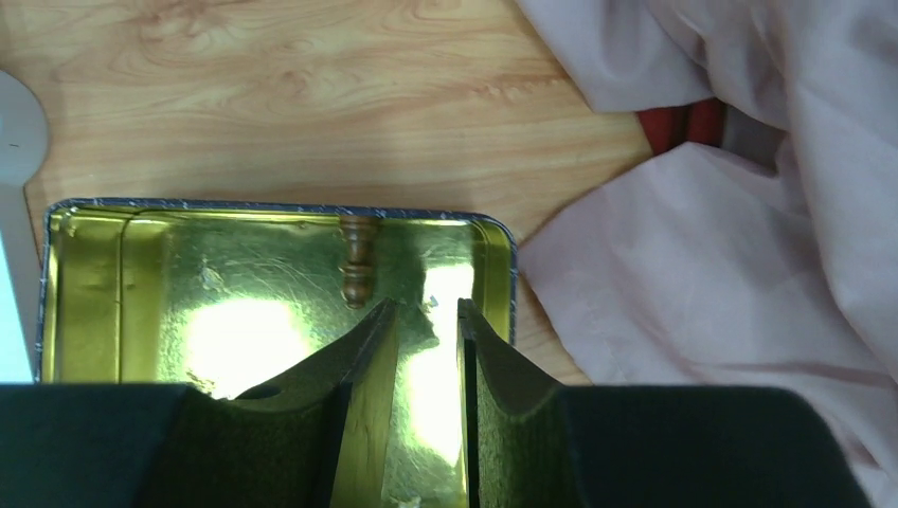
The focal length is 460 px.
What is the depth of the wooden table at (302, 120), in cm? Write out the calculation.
Physical span ≈ 27.7 cm
Opposite edges: (50, 120), (634, 120)
Apparent span = 634 - 50 = 584 px
Distance from the camera = focal length · physical span / apparent span = 460 · 27.7 / 584 = 21.8 cm
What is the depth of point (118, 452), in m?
0.031
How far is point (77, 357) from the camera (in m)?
0.177
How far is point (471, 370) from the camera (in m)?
0.093
